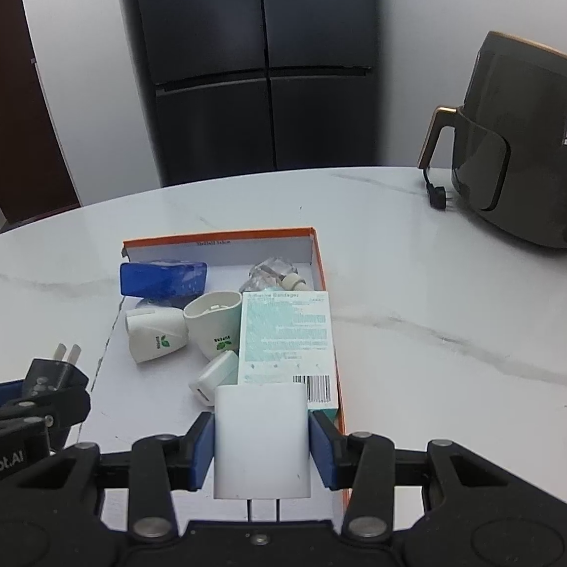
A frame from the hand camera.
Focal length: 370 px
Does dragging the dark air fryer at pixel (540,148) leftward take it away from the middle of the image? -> No
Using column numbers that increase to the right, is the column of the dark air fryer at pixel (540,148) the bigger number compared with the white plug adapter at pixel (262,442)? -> Yes
